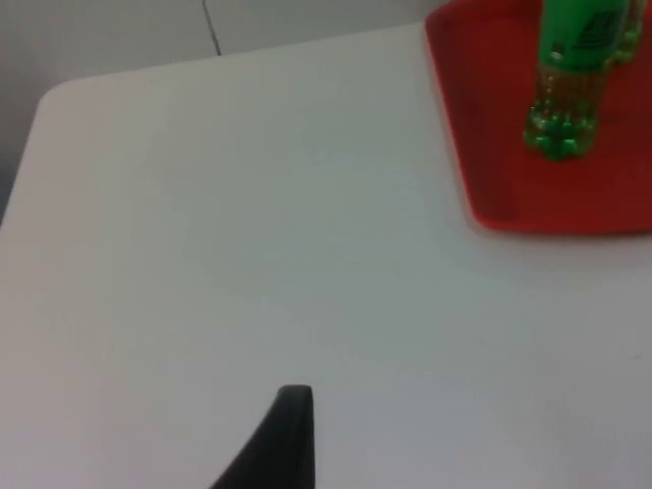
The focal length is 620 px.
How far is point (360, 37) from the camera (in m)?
0.740
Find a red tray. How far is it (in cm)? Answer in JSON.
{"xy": [483, 41], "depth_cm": 69.9}
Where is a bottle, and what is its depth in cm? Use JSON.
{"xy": [581, 30], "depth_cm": 46.4}
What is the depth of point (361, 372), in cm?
45.5
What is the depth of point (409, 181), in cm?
57.5
